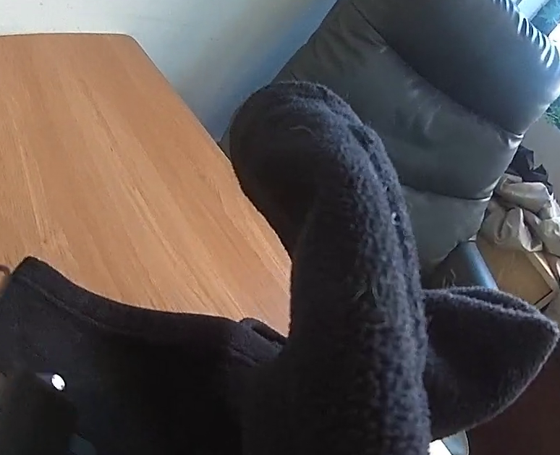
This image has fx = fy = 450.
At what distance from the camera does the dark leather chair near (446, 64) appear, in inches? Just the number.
35.5

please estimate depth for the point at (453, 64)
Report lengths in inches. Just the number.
35.5

